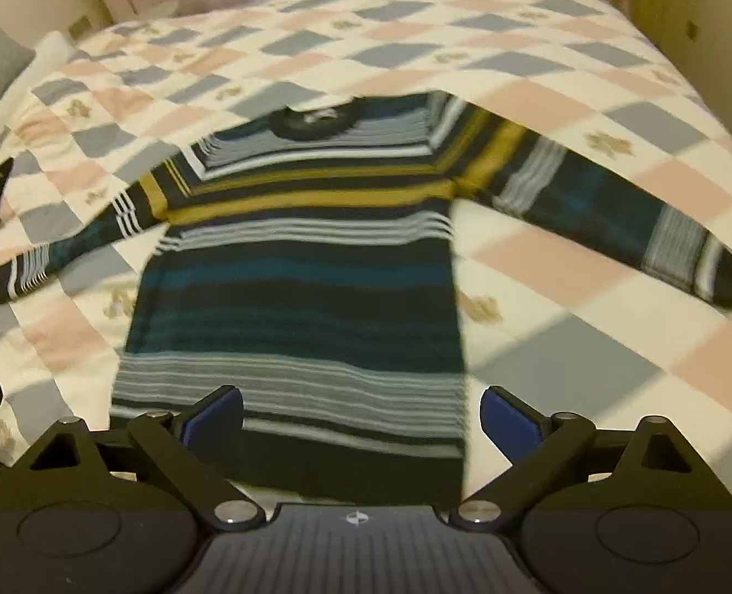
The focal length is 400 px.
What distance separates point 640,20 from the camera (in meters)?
1.38

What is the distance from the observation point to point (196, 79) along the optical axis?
89.4 centimetres

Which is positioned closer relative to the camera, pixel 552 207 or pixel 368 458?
pixel 368 458

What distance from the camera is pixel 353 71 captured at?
30.63 inches

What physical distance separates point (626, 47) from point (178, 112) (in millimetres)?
1087

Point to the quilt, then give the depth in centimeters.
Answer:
(554, 64), 64.8 centimeters

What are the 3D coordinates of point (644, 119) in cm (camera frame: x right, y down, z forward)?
(48.7, -30.9, 54.6)

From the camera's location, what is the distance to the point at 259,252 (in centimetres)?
53.3

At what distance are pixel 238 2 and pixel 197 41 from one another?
37.54 inches

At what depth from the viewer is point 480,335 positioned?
17.29 inches

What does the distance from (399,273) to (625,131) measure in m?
0.46

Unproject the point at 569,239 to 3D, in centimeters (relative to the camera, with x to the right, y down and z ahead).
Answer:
(26.0, -7.4, 47.8)

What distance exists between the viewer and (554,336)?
0.42 m

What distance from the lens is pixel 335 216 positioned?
0.55m

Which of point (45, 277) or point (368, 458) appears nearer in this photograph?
point (368, 458)

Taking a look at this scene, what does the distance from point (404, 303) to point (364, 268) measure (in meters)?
0.07

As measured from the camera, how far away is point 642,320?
0.41 m
